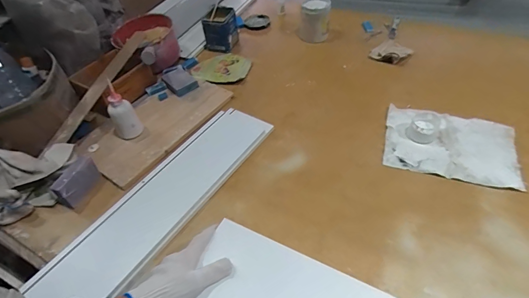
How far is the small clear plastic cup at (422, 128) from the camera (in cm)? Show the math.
Edges: (405, 128), (439, 128)
True span ≈ 8.1 cm
Span in the image = 439 - 405 = 34 px
Focal length ≈ 310 px
Depth = focal length × true span / span in the image = 310 × 8.1 / 34 = 73.9 cm
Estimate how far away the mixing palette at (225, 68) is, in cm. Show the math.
Edges: (190, 73), (251, 65)
True span ≈ 20.2 cm
Span in the image = √((251 - 190)² + (73 - 65)²) = 62 px
Depth = focal length × true span / span in the image = 310 × 20.2 / 62 = 101.0 cm
